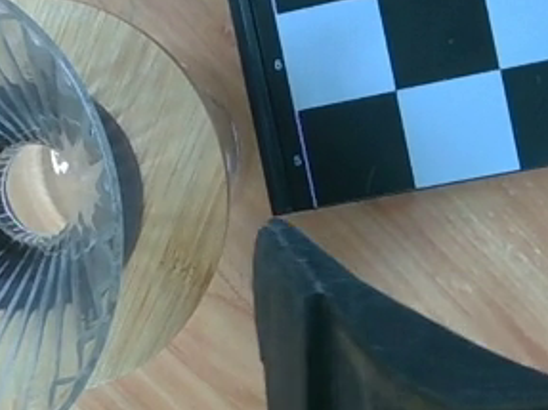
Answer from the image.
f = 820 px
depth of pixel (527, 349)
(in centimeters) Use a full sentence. The distance from the camera to pixel (527, 349) is 34.7 centimeters.
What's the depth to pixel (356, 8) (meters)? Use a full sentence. The camera is separated from pixel (356, 8) by 0.295 meters.
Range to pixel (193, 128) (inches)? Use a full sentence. In this image, the depth of pixel (193, 128) is roughly 7.6 inches.
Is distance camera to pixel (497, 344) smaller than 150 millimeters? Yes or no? no
